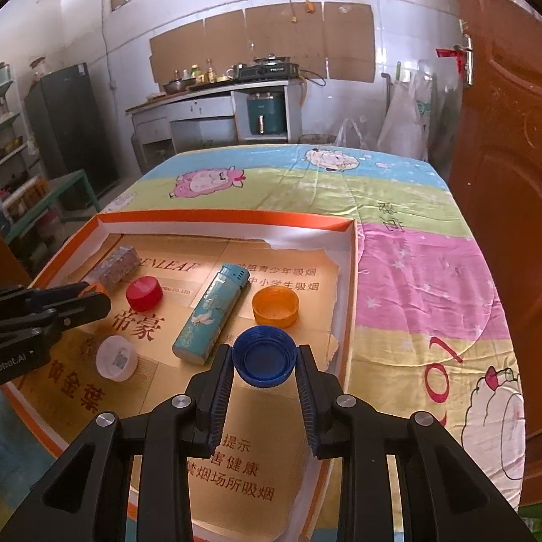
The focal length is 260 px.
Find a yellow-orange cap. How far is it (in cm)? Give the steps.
Position in the image: (275, 307)
Opposite edges: (251, 301), (298, 310)
Size in pixels = sqrt((298 - 251)^2 + (310 - 301)^2) = 48 px
True size: about 3.1 cm
Distance from the camera = focal length * true size / size in pixels = 260 * 3.1 / 48 = 16.8 cm
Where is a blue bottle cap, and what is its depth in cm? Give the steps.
Position in the image: (265, 357)
Opposite edges: (264, 325), (264, 388)
Size in pixels = 388 - 325 = 63 px
True size: about 3.1 cm
Distance from the camera = focal length * true size / size in pixels = 260 * 3.1 / 63 = 12.8 cm
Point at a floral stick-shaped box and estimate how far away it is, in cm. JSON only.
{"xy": [115, 267], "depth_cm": 21.0}
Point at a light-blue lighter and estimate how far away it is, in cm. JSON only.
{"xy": [211, 311], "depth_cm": 16.5}
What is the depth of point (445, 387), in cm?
12.5
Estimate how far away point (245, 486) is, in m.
0.104
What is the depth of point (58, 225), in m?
1.477
